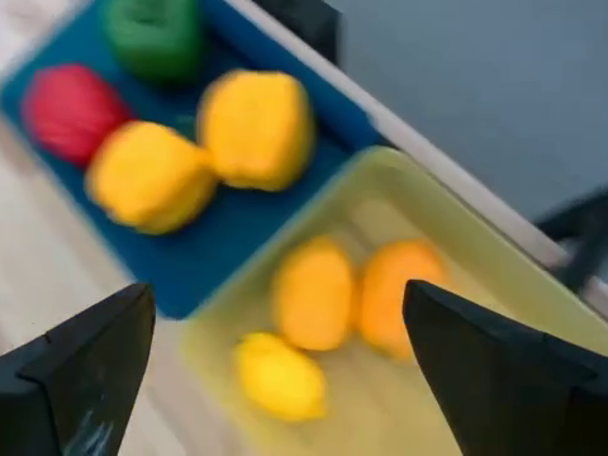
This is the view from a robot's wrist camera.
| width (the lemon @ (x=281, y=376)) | 4 centimetres. |
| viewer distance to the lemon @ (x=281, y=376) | 25 centimetres. |
